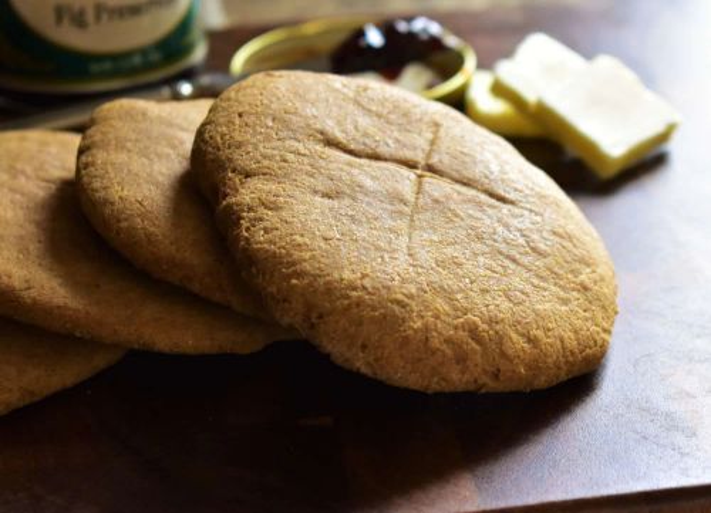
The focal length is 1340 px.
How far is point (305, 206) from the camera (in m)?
0.314
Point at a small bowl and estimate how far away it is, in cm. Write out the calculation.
Location: (329, 40)
Edges: (246, 43), (474, 68)
Span in the image = √((474 - 246)² + (68 - 43)²) = 229 px
Real span ≈ 7.6 cm
Depth = focal length × real span / span in the image = 1340 × 7.6 / 229 = 44.5 cm
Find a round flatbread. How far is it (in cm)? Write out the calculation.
Location: (405, 236)
Edges: (204, 122), (605, 350)
Span in the image = √((605 - 204)² + (350 - 122)²) = 461 px
Real span ≈ 10.9 cm
Depth = focal length × real span / span in the image = 1340 × 10.9 / 461 = 31.7 cm
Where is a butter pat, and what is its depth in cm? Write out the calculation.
Location: (606, 115)
Edges: (541, 100), (673, 131)
Span in the image = √((673 - 541)² + (131 - 100)²) = 136 px
Real span ≈ 4.1 cm
Depth = focal length × real span / span in the image = 1340 × 4.1 / 136 = 40.4 cm
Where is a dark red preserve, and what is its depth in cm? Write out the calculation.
Location: (388, 46)
Edges: (332, 60), (441, 31)
Span in the image = √((441 - 332)² + (60 - 31)²) = 113 px
Real span ≈ 3.6 cm
Depth = focal length × real span / span in the image = 1340 × 3.6 / 113 = 42.7 cm
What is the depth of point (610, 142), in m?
0.393
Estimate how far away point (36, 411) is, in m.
0.316
